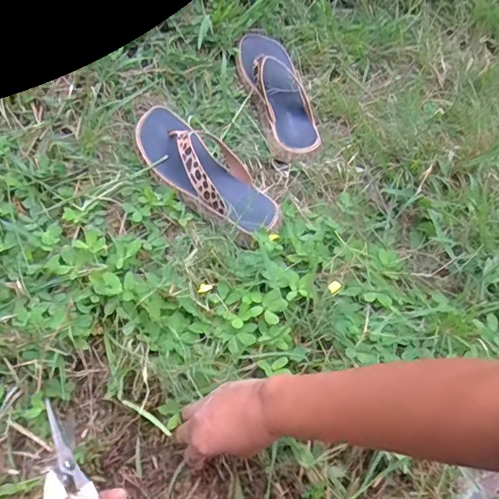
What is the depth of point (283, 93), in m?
0.792
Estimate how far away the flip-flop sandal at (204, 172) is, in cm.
71.0
